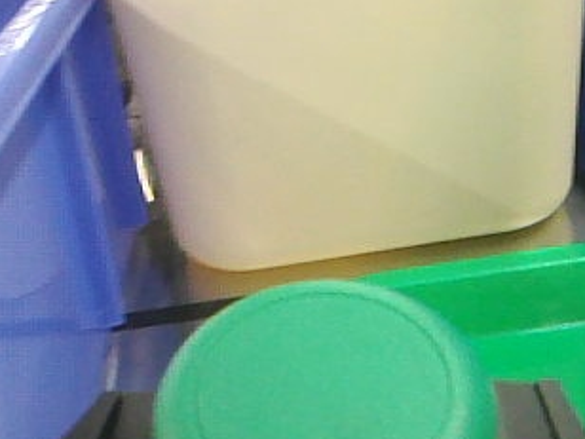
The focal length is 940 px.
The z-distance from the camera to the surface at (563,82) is 18 in.
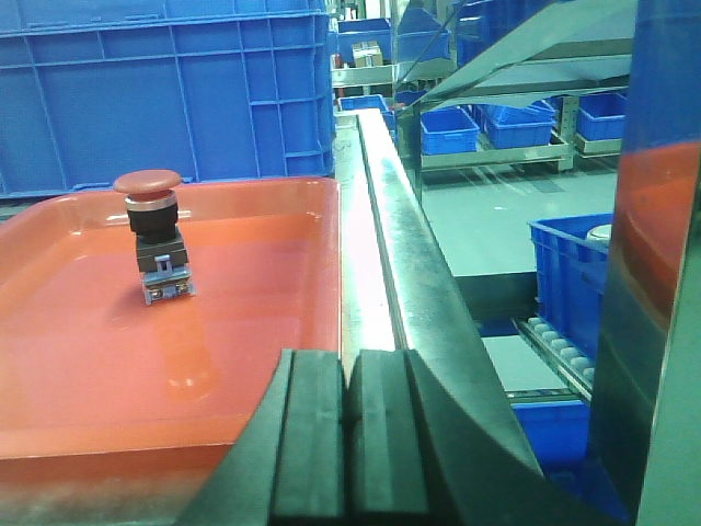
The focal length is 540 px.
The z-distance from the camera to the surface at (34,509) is 7 in.
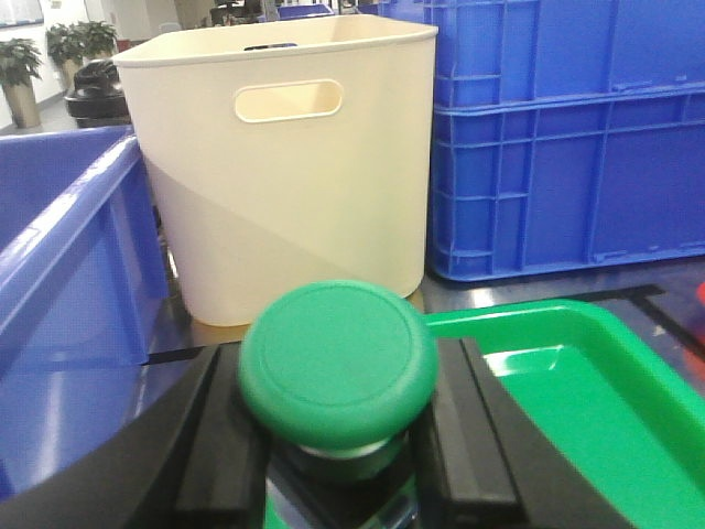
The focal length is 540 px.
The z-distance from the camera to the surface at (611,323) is 16 in.
